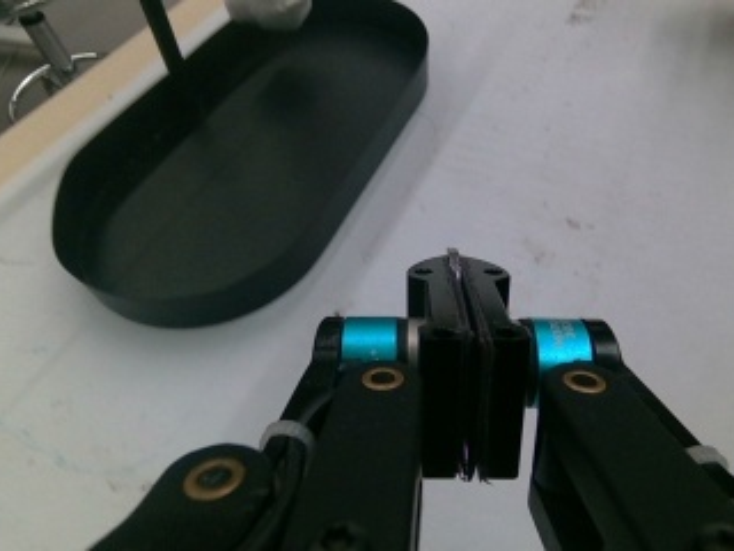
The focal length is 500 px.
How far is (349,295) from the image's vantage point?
0.266 meters

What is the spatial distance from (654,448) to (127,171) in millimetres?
335

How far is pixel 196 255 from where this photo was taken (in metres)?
0.288

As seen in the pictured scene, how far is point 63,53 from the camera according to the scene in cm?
116.3

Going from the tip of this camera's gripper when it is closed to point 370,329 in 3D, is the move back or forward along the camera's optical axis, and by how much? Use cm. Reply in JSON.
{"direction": "back", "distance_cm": 2.3}

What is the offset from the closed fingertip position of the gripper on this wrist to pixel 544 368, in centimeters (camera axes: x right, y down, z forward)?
(1.0, 0.9, -3.1)

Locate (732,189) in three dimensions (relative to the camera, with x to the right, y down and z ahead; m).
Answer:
(0.226, -0.053, 0.288)

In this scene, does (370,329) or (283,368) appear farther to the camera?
(283,368)

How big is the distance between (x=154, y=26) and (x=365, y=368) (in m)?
0.302

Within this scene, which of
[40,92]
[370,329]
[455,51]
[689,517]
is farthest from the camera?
[40,92]

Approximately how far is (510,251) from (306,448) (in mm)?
228

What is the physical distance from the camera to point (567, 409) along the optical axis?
2.54 inches

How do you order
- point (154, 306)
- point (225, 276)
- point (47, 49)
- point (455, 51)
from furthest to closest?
point (47, 49)
point (455, 51)
point (225, 276)
point (154, 306)

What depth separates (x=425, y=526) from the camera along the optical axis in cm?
20.1

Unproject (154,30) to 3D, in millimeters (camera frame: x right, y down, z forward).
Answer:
(-125, -145, 302)

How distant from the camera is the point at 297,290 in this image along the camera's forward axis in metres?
0.271

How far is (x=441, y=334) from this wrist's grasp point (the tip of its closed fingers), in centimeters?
3.0

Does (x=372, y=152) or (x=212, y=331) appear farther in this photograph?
(x=372, y=152)

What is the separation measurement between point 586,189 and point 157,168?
0.271 m

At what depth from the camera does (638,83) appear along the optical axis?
34.8 cm

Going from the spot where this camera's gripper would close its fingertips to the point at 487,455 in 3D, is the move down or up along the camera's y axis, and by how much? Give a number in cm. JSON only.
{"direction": "down", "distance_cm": 2.4}

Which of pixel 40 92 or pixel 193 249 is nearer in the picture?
pixel 193 249

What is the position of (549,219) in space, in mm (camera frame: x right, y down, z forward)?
(107, -33, 284)

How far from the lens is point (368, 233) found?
28.9 cm

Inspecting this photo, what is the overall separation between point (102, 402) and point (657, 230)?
0.307 meters

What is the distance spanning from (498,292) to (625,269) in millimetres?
204

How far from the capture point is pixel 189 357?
254mm
